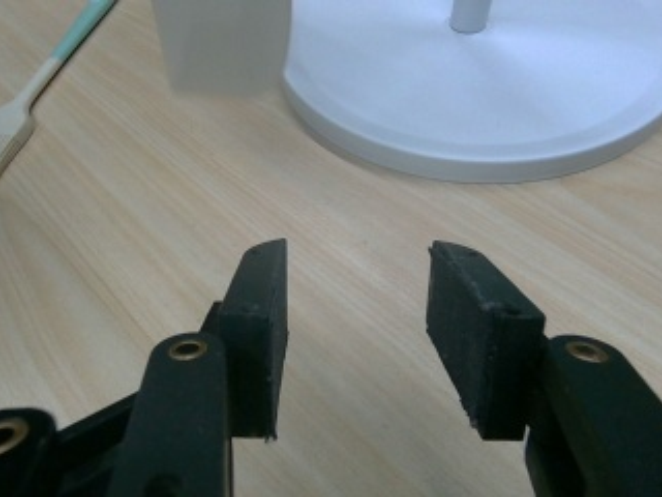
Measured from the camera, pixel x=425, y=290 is 167 millimeters away.
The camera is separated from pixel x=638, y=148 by 198 millimeters.
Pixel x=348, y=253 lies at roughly 179 millimeters from the camera.
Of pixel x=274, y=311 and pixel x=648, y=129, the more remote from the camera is pixel x=648, y=129.
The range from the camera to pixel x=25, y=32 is 296 millimeters.
